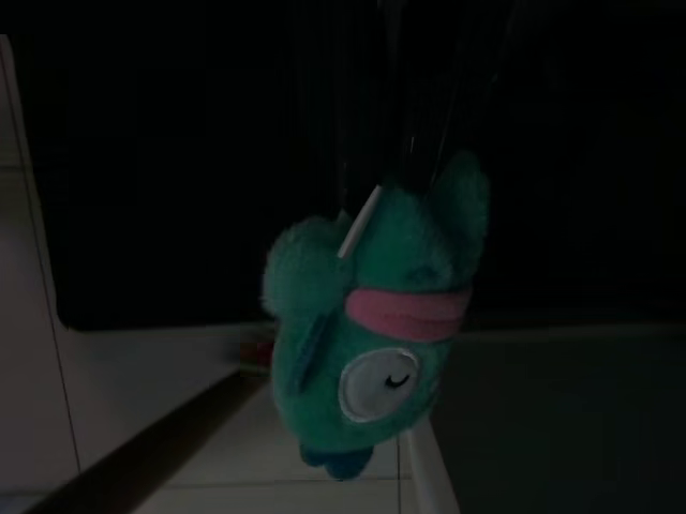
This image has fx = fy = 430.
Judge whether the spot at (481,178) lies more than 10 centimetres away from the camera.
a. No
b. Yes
a. No
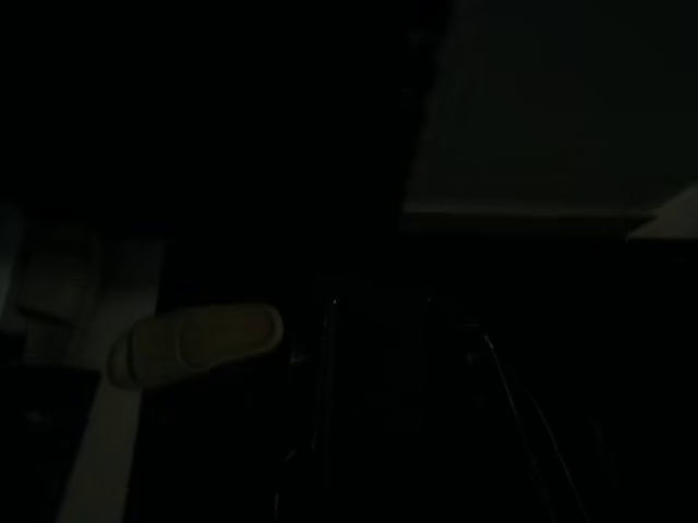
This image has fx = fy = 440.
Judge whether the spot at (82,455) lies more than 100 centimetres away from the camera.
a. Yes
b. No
b. No
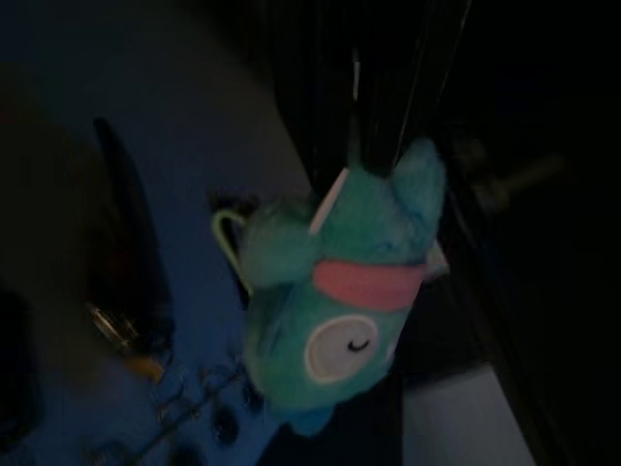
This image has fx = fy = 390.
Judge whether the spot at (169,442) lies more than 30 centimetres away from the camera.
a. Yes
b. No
b. No
